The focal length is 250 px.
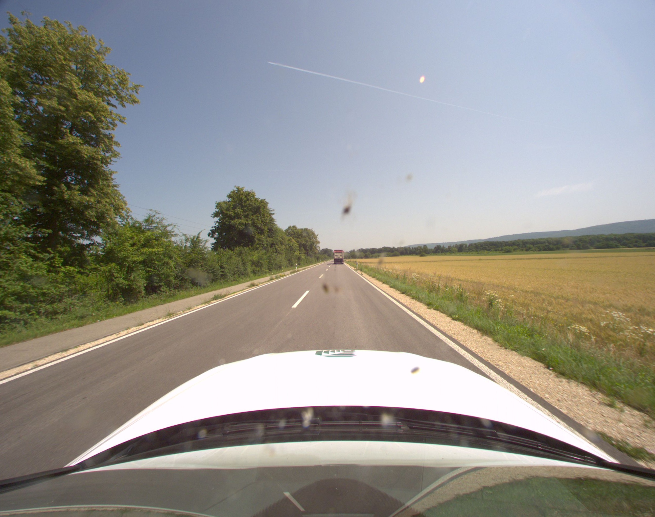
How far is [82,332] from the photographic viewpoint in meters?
6.96

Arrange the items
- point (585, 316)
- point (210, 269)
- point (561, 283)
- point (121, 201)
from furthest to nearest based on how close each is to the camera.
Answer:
point (210, 269) → point (121, 201) → point (561, 283) → point (585, 316)

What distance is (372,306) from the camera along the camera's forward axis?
785cm

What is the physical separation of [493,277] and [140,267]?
68.1 ft

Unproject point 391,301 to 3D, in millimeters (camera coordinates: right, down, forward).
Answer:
(2094, 1540, 8603)

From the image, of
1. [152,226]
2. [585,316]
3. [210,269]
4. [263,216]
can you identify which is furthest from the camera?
[263,216]

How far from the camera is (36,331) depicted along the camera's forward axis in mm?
7251

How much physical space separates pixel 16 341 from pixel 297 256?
54896 millimetres

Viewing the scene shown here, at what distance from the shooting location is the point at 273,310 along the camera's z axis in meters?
7.58

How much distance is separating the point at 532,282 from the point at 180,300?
1810cm

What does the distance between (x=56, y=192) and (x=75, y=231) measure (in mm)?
2004

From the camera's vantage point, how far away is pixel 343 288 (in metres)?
12.4

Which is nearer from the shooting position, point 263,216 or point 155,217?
point 155,217

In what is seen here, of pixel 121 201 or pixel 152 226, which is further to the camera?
pixel 152 226

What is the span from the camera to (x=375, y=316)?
635 cm

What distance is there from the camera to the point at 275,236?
43954mm

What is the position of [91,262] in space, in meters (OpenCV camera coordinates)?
(-11.53, 0.25, 11.75)

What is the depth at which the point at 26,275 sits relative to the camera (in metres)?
8.02

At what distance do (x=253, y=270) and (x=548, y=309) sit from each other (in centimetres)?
2639

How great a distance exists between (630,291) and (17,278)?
2123 cm

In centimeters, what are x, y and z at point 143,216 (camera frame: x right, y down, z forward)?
(-1175, -251, 1531)

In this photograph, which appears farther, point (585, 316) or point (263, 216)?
point (263, 216)

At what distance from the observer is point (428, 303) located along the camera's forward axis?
8289mm
